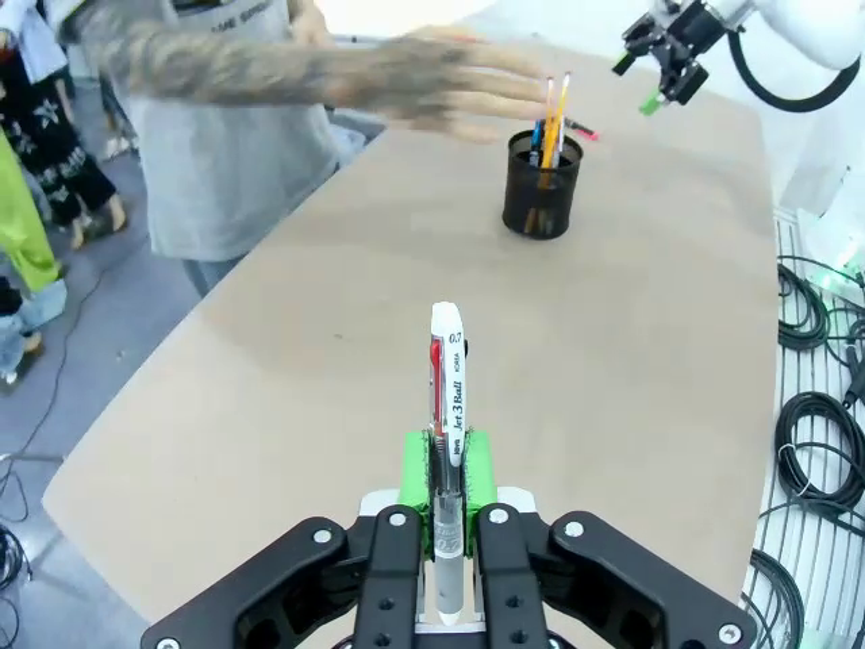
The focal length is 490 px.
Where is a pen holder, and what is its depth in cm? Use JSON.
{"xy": [538, 195], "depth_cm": 50.4}
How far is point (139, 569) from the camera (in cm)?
32.4
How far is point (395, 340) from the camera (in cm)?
46.1
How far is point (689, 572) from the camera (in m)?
0.31
